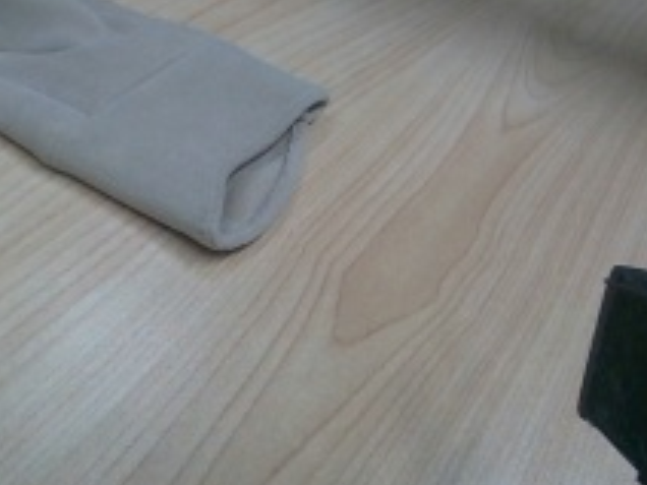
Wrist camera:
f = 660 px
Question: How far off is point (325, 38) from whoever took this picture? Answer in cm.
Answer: Point (325, 38) has a depth from the camera of 27.8 cm.

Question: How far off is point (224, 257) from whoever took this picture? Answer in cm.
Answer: Point (224, 257) has a depth from the camera of 17.2 cm.

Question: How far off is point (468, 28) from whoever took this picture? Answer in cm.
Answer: Point (468, 28) has a depth from the camera of 31.3 cm.

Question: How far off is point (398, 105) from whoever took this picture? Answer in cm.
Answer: Point (398, 105) has a depth from the camera of 25.0 cm.

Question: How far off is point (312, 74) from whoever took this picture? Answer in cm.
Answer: Point (312, 74) has a depth from the camera of 25.3 cm.

